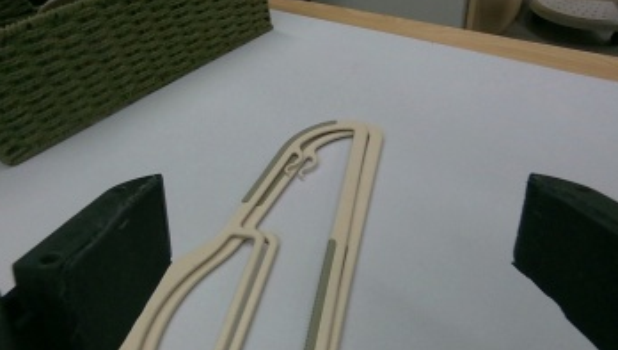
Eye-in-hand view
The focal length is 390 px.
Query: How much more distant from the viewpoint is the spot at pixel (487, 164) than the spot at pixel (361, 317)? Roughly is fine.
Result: Depth difference is 8 cm.
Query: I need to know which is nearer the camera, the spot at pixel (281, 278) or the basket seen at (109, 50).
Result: That's the spot at pixel (281, 278).
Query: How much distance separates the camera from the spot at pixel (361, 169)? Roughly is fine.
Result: 32 cm.
